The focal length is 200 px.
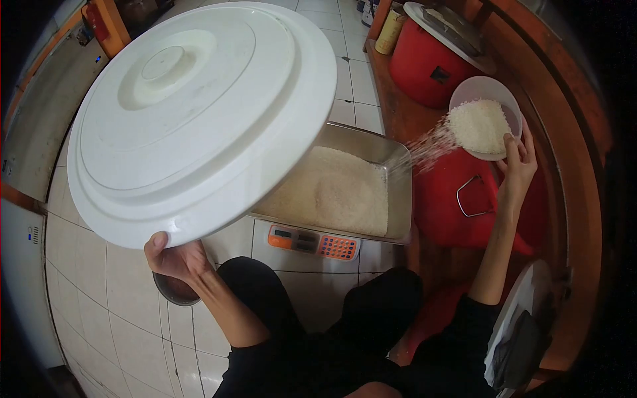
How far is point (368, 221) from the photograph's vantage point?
24.29 inches

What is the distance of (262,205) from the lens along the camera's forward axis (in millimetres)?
580

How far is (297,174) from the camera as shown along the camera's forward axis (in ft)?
1.938

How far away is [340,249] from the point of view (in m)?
0.674

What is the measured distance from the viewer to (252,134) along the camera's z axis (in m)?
0.195

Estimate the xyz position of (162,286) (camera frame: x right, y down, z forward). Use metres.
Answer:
(-0.513, 0.313, 0.538)

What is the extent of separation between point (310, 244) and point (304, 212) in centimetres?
16.3

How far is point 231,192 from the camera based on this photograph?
0.193 meters

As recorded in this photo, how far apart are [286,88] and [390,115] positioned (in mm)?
775

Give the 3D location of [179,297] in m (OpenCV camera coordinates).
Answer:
(-0.441, 0.345, 0.544)

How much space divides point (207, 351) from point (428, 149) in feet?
3.100

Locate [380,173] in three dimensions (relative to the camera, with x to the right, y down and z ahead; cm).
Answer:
(26.7, -9.0, 70.4)

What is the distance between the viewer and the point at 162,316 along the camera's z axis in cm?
56.8

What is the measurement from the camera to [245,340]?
267 millimetres

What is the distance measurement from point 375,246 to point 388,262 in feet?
0.284

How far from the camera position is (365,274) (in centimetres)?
71.8

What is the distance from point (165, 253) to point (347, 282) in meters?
0.655
